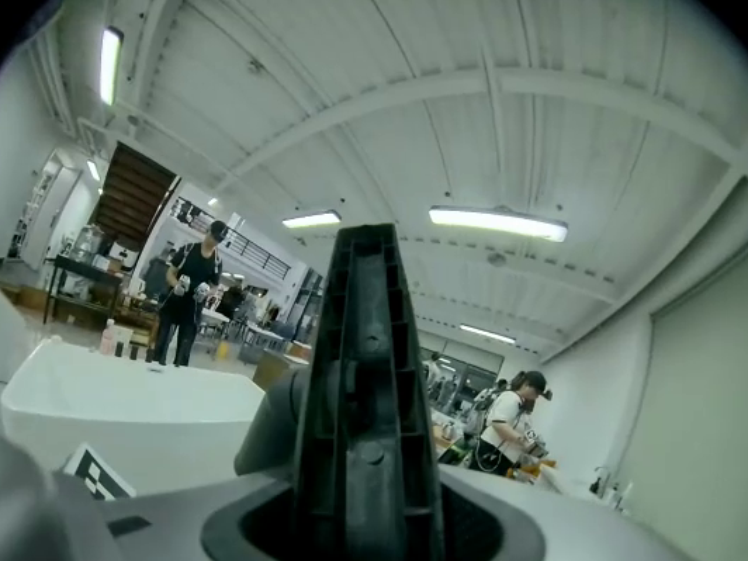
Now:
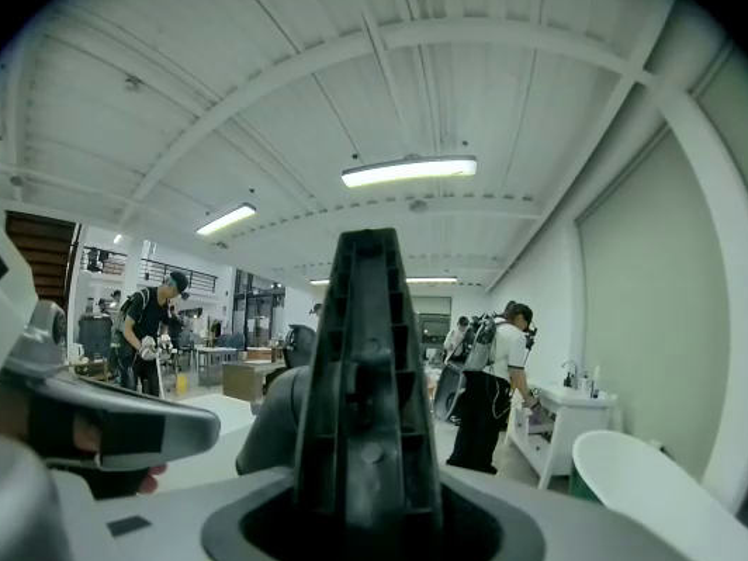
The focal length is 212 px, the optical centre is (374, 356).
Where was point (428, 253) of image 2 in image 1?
[493, 308]
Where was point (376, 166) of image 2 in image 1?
[465, 209]
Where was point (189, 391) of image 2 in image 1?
[225, 360]
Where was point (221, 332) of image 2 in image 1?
[276, 318]
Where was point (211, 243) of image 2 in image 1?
[293, 237]
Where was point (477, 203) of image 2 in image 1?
[556, 271]
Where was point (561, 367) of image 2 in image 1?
[593, 470]
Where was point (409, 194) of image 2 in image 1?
[491, 245]
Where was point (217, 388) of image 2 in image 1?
[251, 368]
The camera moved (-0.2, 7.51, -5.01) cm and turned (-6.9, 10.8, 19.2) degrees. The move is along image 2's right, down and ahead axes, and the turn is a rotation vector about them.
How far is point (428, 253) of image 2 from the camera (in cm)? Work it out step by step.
In image 1: (493, 308)
Lens distortion: too large to triangulate
Depth by eye ~ 406.4 cm
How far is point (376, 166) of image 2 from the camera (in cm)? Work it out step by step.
In image 1: (465, 209)
Lens distortion: too large to triangulate
Depth by eye ~ 147.2 cm
